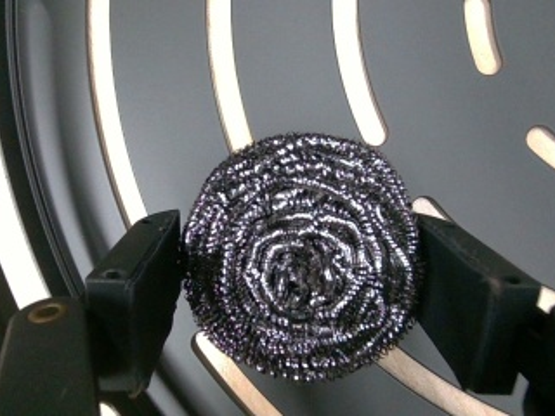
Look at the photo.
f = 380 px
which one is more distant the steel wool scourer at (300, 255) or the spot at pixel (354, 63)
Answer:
spot at pixel (354, 63)
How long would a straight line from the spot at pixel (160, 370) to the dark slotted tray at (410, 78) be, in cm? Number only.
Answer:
12.3
